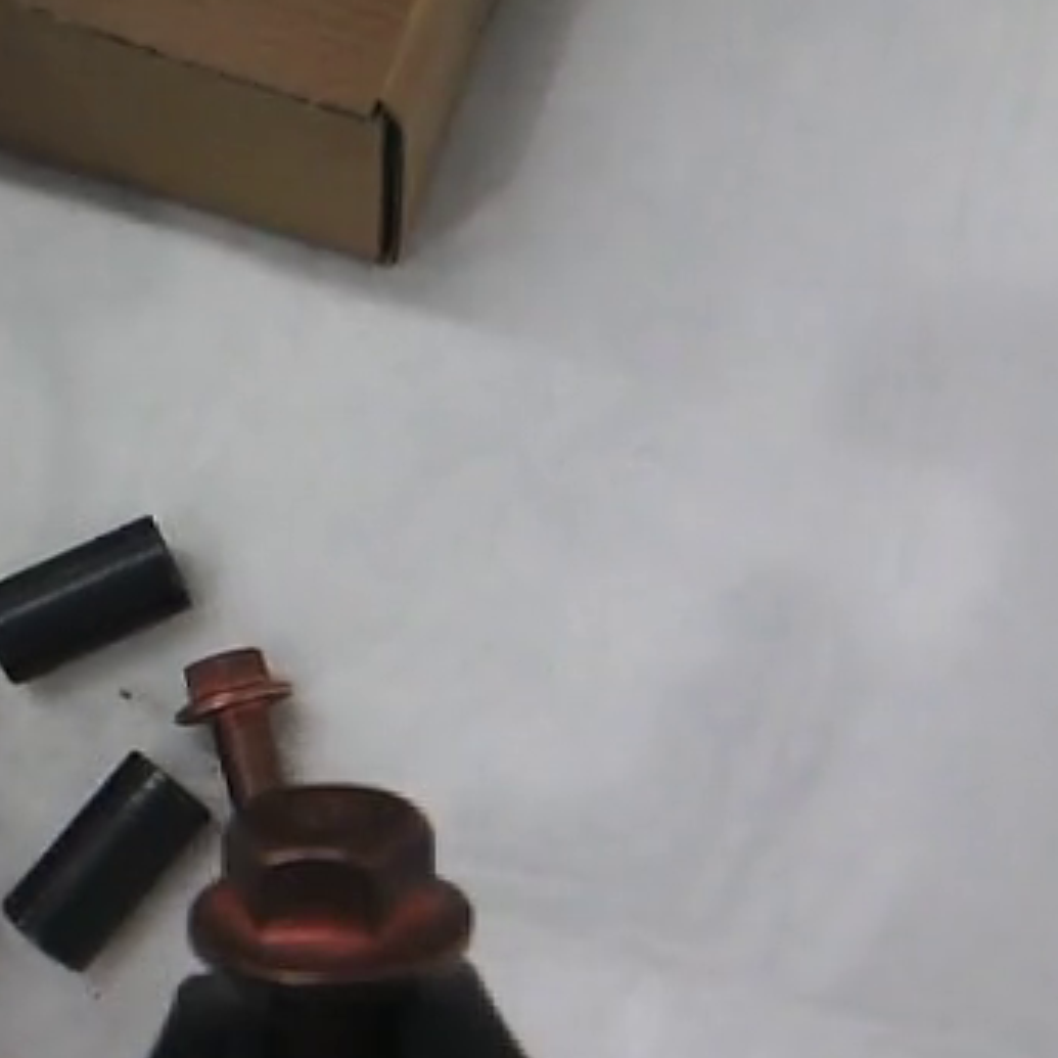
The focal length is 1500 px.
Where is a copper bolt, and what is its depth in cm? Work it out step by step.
Location: (231, 688)
Edge pixels: (216, 736), (291, 688)
Apparent size = sqrt((291 - 216)**2 + (736 - 688)**2) = 89 px
Real size ~ 1.5 cm
Depth = focal length * real size / apparent size = 1500 * 1.5 / 89 = 25.3 cm
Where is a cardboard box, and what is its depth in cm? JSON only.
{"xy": [259, 87], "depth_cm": 22.9}
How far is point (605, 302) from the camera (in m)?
0.263
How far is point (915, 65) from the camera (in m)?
0.268
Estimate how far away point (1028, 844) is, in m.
0.243
